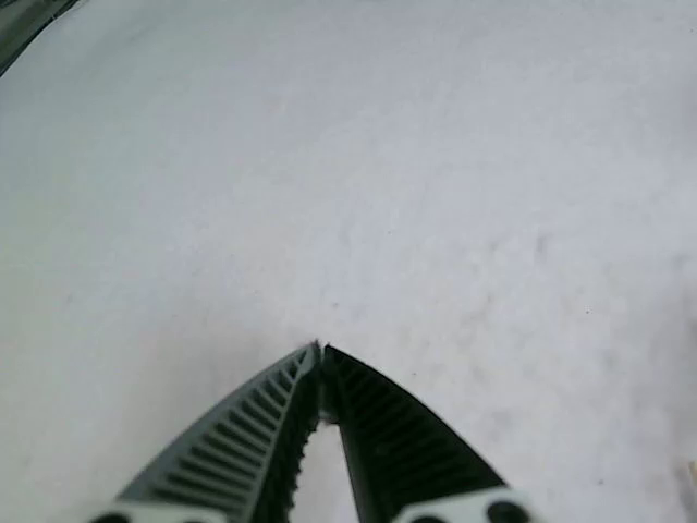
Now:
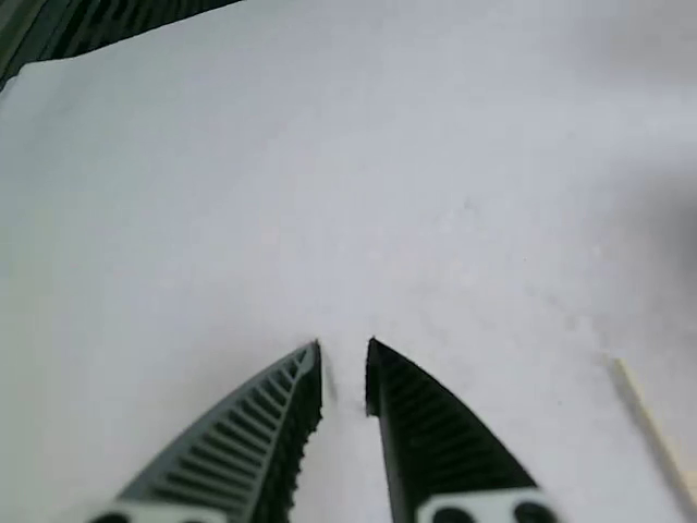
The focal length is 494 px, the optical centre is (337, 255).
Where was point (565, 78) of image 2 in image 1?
[663, 140]
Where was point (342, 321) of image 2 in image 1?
[366, 334]
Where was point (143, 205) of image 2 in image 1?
[174, 156]
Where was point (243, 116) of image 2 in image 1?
[305, 92]
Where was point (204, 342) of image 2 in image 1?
[205, 318]
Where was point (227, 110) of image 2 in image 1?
[289, 82]
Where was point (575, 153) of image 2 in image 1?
[662, 219]
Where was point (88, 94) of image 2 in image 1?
[145, 30]
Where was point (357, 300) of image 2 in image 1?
[388, 315]
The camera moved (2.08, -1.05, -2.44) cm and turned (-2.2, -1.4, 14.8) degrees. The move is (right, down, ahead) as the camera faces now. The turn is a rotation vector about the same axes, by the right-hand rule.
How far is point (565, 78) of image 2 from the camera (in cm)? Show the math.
In image 1: (663, 140)
Lens distortion: small
With the camera's turn undone = (663, 140) rotated by (2.2, 1.4, -14.8) degrees = (641, 34)
Parallax in x = 641 - 565 = 76 px
Pixels from centre = 641 - 337 = 304 px
Depth = (focal length · move right - pixels from centre · move ahead) / parallax = (494 · 2.08 - 304 · (-2.44)) / 76 = (1027.52 - (-741.76)) / 76 = 1769.28 / 76 = 23.3 cm
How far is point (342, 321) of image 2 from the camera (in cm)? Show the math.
In image 1: (366, 334)
Lens distortion: small
With the camera's turn undone = (366, 334) rotated by (2.2, 1.4, -14.8) degrees = (395, 303)
Parallax in x = 395 - 342 = 53 px
Pixels from centre = 395 - 337 = 58 px
Depth = (focal length · move right - pixels from centre · move ahead) / parallax = (494 · 2.08 - 58 · (-2.44)) / 53 = (1027.52 - (-141.52)) / 53 = 1169.04 / 53 = 22.1 cm
